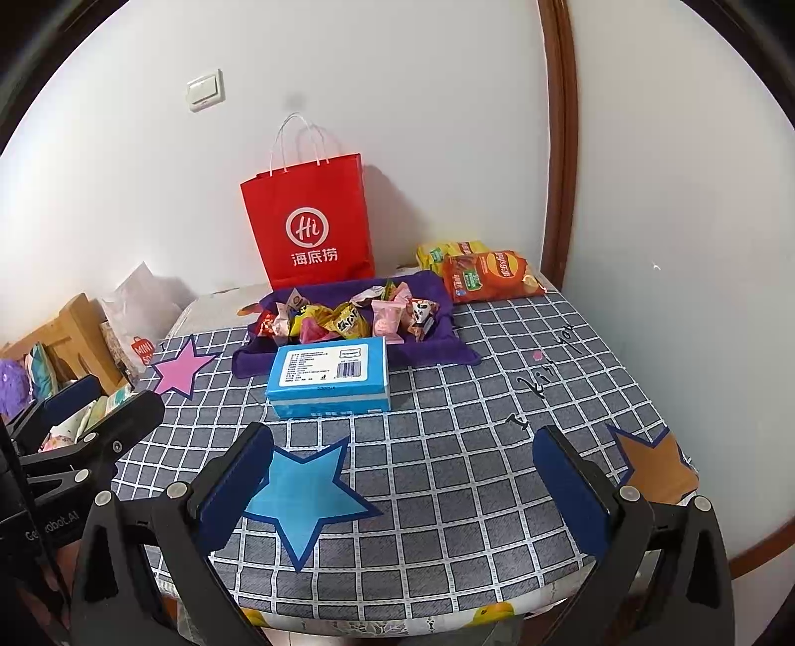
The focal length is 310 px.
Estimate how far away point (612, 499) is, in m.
0.062
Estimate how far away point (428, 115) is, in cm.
52.3
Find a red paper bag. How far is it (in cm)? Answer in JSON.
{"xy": [307, 211], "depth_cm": 51.3}
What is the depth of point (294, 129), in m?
0.504
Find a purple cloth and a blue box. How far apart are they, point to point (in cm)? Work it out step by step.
Purple cloth: at (440, 346), depth: about 43.3 cm
Blue box: at (332, 377), depth: about 36.1 cm
Gap in the image plane: about 14.2 cm
Depth gap = 43.3 - 36.1 = 7.2 cm
Straight-line distance = sqrt(gap in the image plane^2 + depth gap^2) = sqrt(14.2^2 + 7.2^2) = 15.9 cm
